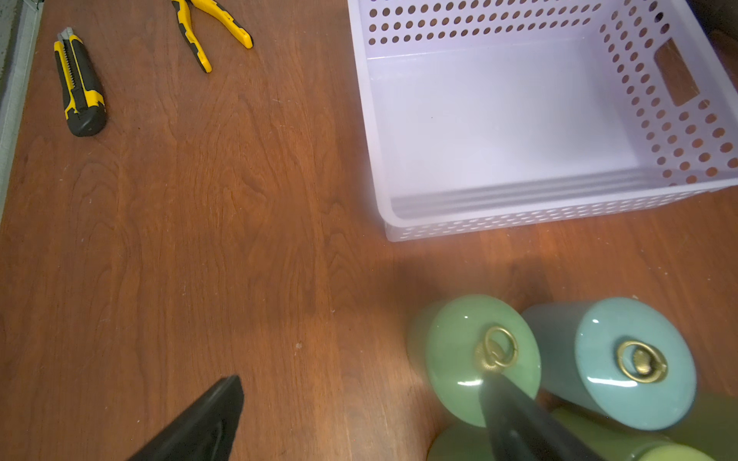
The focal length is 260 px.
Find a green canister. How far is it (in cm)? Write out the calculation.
Pixel: (470, 337)
Edge pixels: (428, 382), (528, 326)
Span in the image = √((528 − 428)² + (382 − 326)²) = 115 px
Real span ≈ 7.8 cm
Distance = focal length × real span ÷ span in the image = 260 × 7.8 ÷ 115 = 17.6 cm
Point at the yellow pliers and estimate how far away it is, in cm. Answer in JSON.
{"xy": [242, 34], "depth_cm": 33.1}
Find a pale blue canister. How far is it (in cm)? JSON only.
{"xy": [616, 356], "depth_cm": 16.9}
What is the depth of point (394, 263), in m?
0.275
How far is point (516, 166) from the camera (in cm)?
30.2
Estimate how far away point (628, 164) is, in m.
0.304
